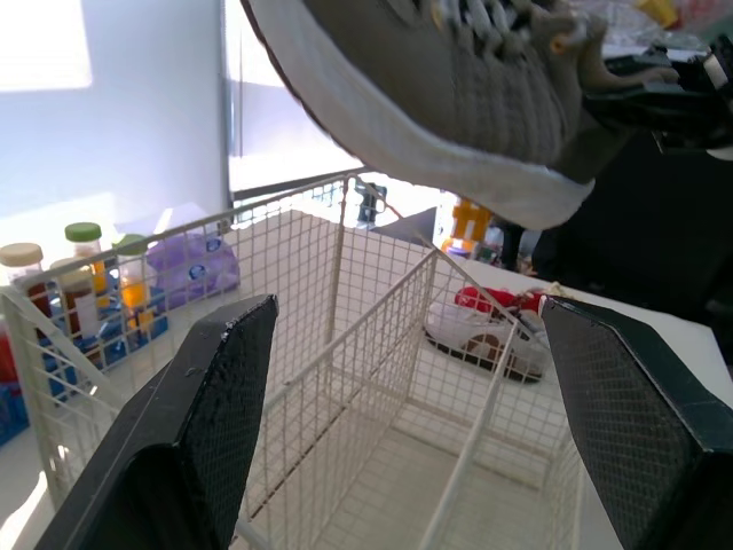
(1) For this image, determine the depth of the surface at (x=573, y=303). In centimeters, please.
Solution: 9.3 cm
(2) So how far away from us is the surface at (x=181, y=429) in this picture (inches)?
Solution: 2.3 in
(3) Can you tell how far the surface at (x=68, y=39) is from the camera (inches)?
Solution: 26.8 in
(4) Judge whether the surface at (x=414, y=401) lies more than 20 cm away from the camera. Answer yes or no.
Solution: Yes
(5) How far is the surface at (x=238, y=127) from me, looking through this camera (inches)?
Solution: 40.8 in
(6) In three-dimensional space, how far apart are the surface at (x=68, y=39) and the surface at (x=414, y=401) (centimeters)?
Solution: 73.9 cm
